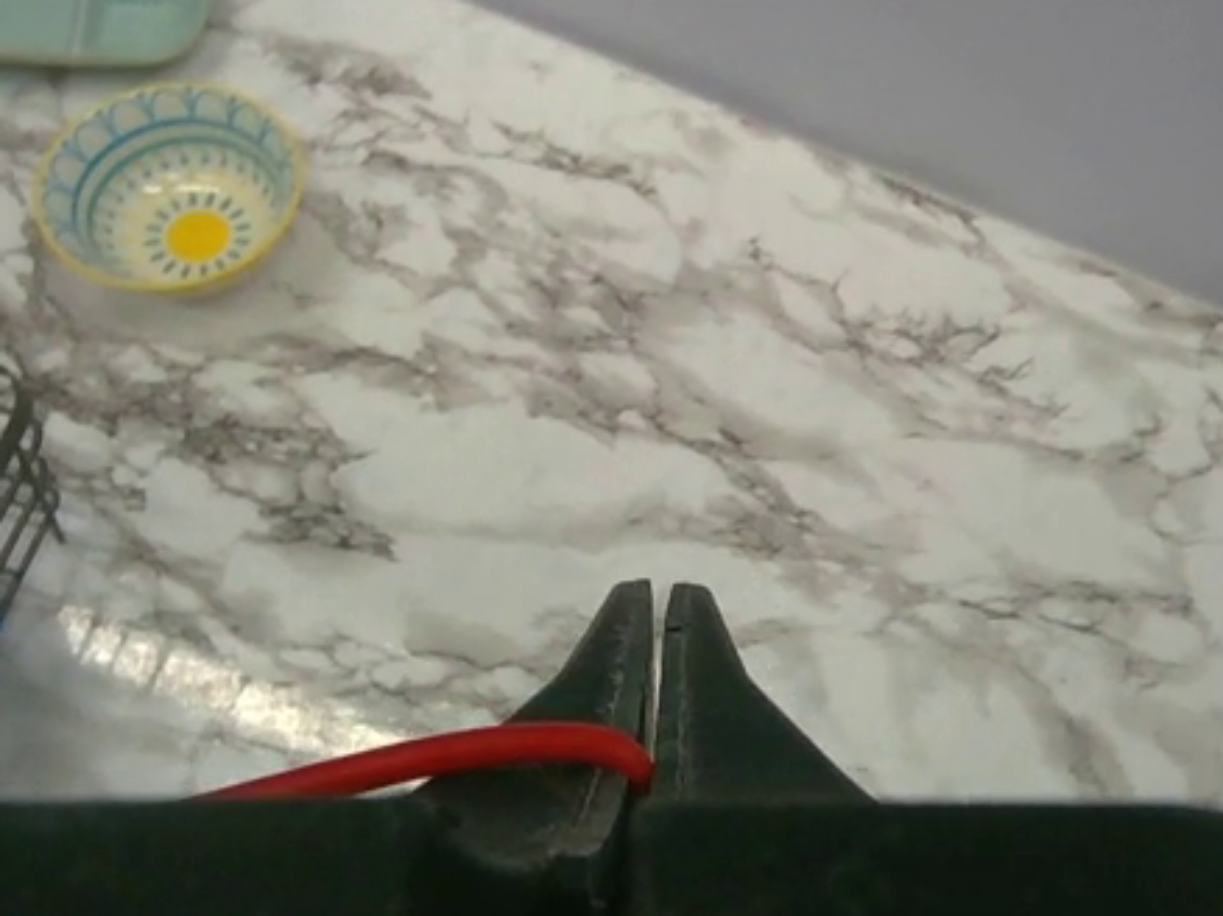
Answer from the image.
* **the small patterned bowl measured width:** 12.2 cm
